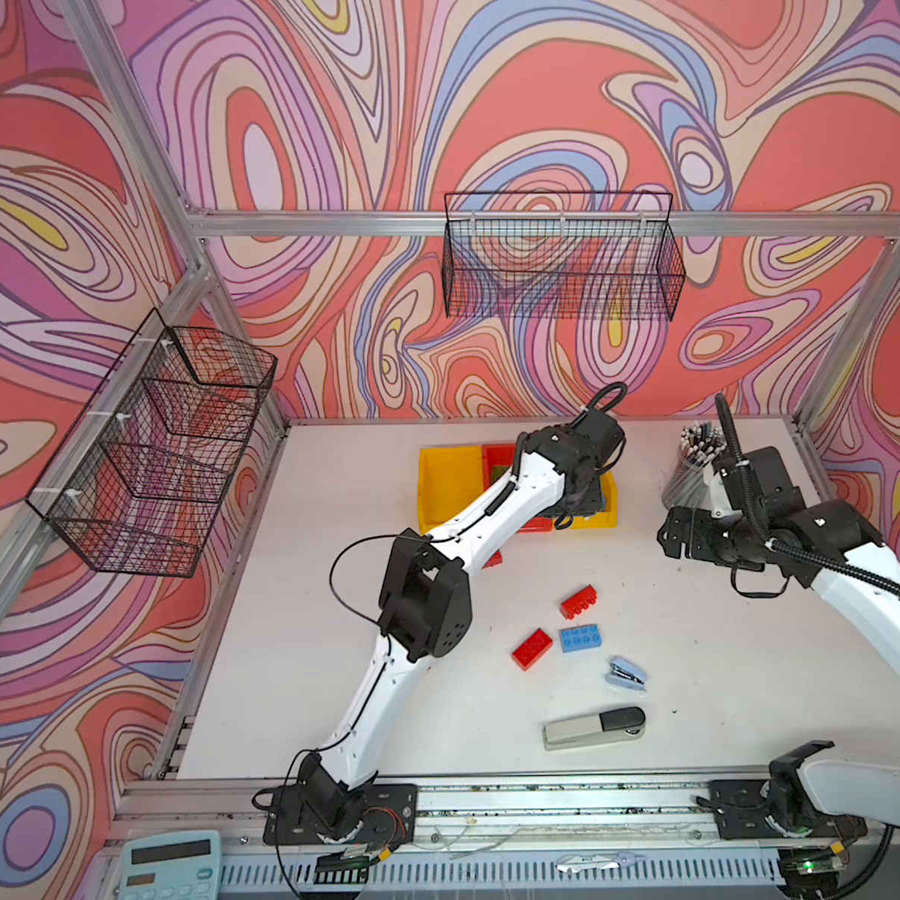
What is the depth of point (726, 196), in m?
0.933
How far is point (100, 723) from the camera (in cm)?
73.6
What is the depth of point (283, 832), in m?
0.728
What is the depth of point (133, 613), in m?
0.810
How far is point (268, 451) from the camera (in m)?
1.244
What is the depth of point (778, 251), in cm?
100.0
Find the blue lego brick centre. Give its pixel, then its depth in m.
(571, 639), 0.896 m
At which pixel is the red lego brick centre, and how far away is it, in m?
(528, 655), 0.886 m
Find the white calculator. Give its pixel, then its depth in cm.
(157, 865), 69.3 cm
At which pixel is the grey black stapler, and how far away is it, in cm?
(614, 725), 77.7 cm
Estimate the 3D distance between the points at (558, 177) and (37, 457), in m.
0.828
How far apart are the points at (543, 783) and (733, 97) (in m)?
1.041
